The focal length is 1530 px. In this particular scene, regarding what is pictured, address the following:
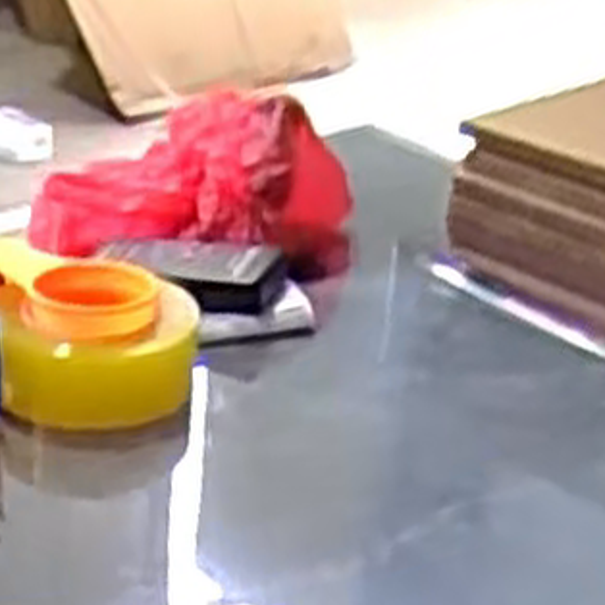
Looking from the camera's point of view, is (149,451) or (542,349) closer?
(149,451)

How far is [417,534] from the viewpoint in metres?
0.796

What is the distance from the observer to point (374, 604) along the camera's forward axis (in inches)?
29.43

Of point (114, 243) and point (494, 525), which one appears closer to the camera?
point (494, 525)

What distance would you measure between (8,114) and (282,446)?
1734 millimetres

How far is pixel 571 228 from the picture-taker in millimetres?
990

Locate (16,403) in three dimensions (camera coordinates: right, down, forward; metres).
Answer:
(-0.168, 0.059, 0.886)

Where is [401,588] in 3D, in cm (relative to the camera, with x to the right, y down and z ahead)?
(4.9, 14.2, 75.5)

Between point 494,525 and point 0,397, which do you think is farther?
point 0,397

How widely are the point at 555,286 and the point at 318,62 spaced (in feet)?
6.385

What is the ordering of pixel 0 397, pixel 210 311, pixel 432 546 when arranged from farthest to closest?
pixel 210 311 → pixel 0 397 → pixel 432 546

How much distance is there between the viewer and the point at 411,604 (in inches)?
29.36

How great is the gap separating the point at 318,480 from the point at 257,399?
151 millimetres

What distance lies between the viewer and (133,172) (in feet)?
3.559

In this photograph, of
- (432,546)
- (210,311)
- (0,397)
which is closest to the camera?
(432,546)

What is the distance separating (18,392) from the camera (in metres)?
0.888

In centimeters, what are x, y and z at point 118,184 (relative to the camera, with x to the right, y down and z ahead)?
(-13.1, -8.4, 108.9)

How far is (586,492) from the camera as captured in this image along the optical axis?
0.841 metres

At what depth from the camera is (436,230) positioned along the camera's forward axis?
1.052m

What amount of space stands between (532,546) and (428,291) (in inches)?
11.90

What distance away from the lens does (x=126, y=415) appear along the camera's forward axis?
2.934ft

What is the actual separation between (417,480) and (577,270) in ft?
0.765
